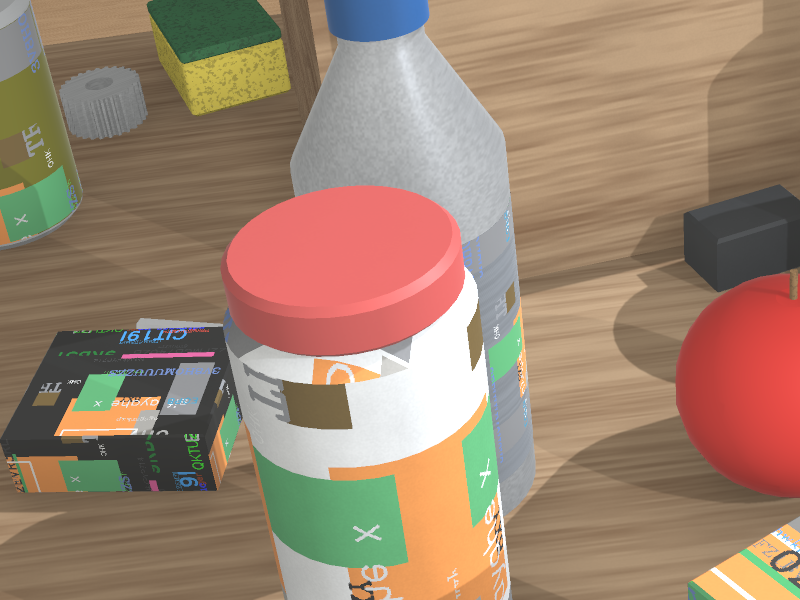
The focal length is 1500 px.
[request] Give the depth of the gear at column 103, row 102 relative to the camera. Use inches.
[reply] approximately 30.9in
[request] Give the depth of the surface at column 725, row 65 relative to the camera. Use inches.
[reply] approximately 23.5in
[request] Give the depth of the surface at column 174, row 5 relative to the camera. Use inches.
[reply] approximately 33.0in
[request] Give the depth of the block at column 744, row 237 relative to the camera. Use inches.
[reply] approximately 23.5in
